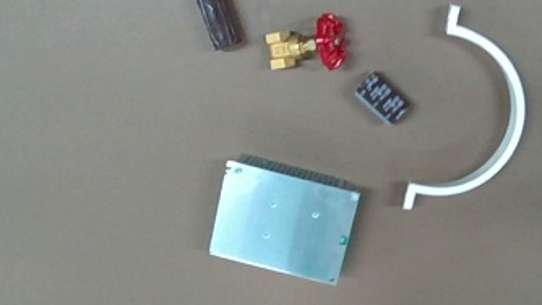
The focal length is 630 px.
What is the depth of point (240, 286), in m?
0.67
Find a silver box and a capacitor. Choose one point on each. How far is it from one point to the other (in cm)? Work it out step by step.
Silver box: at (288, 221), depth ≈ 60.7 cm
Capacitor: at (218, 13), depth ≈ 58.7 cm
Gap in the image plane ≈ 20.6 cm
Depth gap = 60.7 − 58.7 = 2.0 cm
Distance = √(gap in the image plane² + depth gap²) = √(20.6² + 2.0²) = 20.7 cm
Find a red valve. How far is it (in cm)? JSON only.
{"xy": [310, 44], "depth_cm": 58.8}
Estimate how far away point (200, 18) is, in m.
0.61
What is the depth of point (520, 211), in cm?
62.8
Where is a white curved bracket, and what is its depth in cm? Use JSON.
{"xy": [518, 111], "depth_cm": 58.5}
